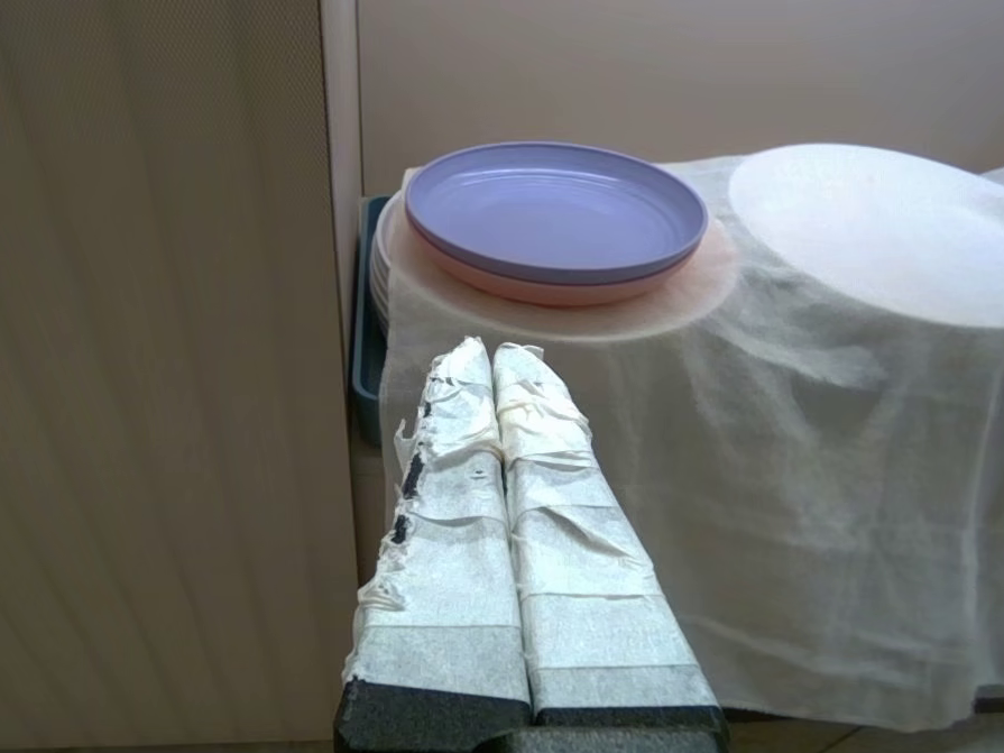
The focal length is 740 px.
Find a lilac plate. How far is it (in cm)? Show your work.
Location: (570, 214)
Endpoints: (405, 202), (707, 224)
Span in pixels = √((707 − 405)² + (224 − 202)²) = 303 px
True span ≈ 20.0 cm
Depth = focal length × true span / span in pixels = 740 × 20.0 / 303 = 48.8 cm
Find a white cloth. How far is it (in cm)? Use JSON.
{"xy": [874, 450], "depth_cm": 45.6}
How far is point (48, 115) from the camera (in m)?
0.29
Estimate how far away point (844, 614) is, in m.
0.46
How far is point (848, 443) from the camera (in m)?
0.46
